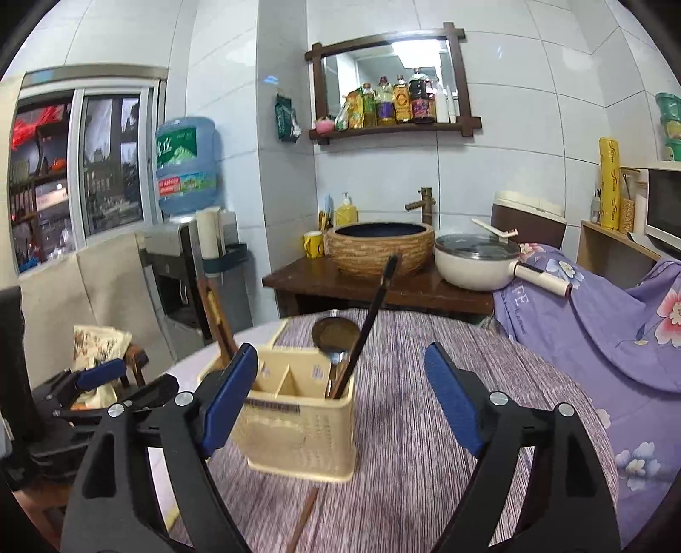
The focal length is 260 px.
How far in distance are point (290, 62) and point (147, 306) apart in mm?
1293

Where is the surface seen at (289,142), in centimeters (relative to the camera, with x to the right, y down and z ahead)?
(-21.6, -56.7, 101.3)

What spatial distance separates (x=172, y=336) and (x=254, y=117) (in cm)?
101.4

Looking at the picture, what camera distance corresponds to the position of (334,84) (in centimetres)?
104.0

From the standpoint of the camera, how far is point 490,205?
3.100 ft

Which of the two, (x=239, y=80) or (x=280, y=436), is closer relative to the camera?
(x=280, y=436)

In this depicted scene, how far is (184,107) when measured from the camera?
0.947 m

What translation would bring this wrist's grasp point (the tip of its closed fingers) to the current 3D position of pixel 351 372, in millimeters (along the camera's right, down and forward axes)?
(9, 46, 81)

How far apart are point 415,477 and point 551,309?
1.830 ft

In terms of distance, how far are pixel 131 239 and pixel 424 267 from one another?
1206 mm

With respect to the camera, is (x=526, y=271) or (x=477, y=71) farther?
(x=477, y=71)

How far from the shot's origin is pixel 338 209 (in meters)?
1.167

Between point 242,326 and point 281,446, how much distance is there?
3.166ft

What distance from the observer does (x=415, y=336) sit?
0.520m

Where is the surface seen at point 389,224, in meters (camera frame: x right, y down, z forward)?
(0.211, -0.213, 1.088)

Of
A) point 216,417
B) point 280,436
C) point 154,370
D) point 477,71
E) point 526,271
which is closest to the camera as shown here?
point 216,417

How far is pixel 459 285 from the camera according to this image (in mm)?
712

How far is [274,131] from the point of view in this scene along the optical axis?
3.023 feet

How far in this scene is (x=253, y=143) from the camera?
858mm

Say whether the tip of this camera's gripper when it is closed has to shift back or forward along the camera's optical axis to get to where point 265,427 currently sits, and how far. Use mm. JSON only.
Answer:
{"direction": "forward", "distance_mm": 75}

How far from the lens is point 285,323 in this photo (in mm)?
598

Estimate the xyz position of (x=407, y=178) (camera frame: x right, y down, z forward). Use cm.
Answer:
(29.5, -41.5, 106.0)

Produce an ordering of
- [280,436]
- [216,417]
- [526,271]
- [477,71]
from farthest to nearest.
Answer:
[477,71], [526,271], [280,436], [216,417]

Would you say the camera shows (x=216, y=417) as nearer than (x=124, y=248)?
Yes

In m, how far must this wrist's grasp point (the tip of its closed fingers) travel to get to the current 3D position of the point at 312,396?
0.167

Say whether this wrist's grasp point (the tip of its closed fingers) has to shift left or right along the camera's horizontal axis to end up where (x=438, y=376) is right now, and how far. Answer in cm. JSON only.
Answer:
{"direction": "right", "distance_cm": 4.0}

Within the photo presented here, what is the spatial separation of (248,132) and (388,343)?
881 millimetres
